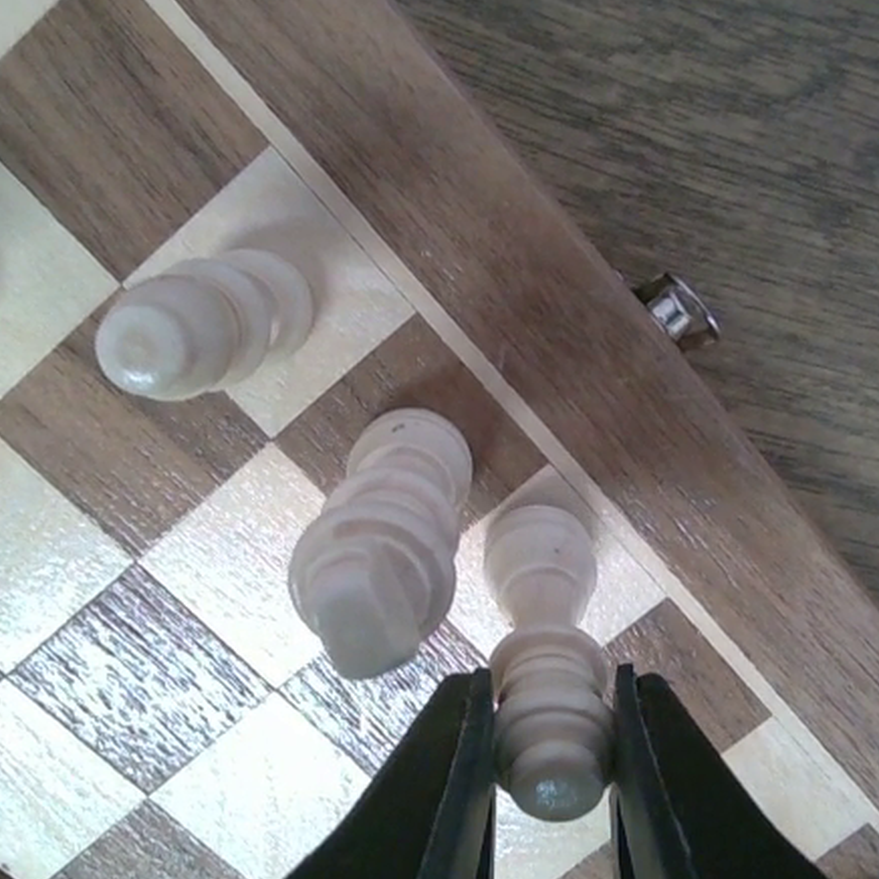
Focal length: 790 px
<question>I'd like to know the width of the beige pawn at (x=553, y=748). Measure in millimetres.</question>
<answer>To fit around the beige pawn at (x=553, y=748), the fingers should spread 14 mm.</answer>
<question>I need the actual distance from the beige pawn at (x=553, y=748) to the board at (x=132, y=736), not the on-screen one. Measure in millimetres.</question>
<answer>A string stretched from the beige pawn at (x=553, y=748) to the board at (x=132, y=736) would measure 87 mm.</answer>
